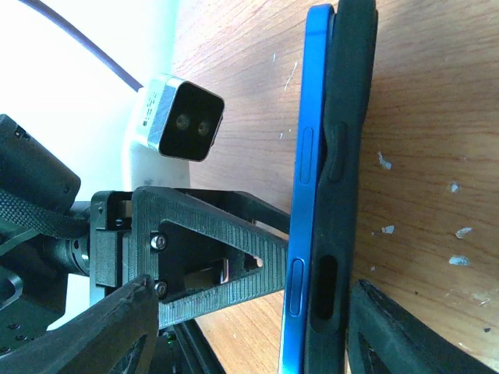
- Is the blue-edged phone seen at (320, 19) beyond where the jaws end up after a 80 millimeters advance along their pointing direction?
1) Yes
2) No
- 2) No
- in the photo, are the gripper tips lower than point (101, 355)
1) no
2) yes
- 1) no
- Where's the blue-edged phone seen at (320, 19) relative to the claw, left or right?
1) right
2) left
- 1) right
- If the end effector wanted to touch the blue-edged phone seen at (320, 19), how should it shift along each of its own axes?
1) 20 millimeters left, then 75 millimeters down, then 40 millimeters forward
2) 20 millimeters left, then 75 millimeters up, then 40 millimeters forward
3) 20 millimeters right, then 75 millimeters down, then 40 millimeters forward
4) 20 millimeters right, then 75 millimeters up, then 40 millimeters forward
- 4) 20 millimeters right, then 75 millimeters up, then 40 millimeters forward
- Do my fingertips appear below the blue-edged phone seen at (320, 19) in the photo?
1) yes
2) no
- 1) yes
